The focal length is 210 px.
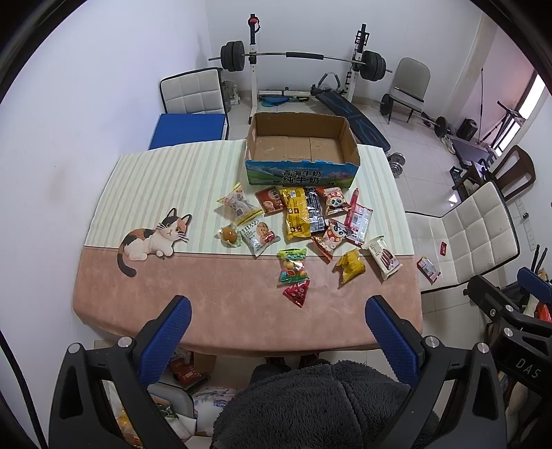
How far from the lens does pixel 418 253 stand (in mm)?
763

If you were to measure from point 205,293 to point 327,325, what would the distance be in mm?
283

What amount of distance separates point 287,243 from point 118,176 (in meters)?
0.69

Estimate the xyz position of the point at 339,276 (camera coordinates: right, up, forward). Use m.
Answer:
(0.144, -0.100, 0.471)

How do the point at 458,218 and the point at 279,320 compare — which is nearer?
the point at 279,320

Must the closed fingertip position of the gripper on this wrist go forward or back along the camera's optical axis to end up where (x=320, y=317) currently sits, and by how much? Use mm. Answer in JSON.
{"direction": "forward", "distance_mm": 302}

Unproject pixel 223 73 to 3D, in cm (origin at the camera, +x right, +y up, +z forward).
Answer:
(-51.2, 151.2, 153.6)

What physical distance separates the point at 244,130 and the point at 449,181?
2.00 metres

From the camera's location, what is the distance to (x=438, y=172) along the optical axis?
1.56m

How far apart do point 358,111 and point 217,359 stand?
2119 mm

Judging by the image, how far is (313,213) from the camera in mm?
508

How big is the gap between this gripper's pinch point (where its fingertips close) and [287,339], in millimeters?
343

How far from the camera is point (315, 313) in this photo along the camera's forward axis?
43.7 centimetres

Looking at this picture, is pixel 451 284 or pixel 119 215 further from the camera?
pixel 451 284

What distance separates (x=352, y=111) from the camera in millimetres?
1574

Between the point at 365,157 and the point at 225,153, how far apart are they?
46.7cm

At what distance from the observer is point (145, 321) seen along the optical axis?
0.42 meters

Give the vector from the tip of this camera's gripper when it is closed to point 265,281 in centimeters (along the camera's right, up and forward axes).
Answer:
(-2.6, -7.3, 34.0)

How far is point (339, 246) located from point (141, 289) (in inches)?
20.55

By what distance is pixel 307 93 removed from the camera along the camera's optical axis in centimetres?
173.6

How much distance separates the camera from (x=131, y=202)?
0.57m

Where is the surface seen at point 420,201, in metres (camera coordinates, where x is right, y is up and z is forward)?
(1.147, 0.255, 1.410)

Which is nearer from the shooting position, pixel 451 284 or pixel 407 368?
pixel 407 368

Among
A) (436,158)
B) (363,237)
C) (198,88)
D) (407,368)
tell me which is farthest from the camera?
(436,158)

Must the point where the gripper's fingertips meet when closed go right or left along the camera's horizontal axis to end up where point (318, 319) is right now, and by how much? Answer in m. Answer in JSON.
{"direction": "right", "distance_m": 0.090}

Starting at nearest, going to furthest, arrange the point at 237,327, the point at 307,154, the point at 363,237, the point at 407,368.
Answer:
1. the point at 407,368
2. the point at 237,327
3. the point at 363,237
4. the point at 307,154

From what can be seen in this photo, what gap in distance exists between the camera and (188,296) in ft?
1.49
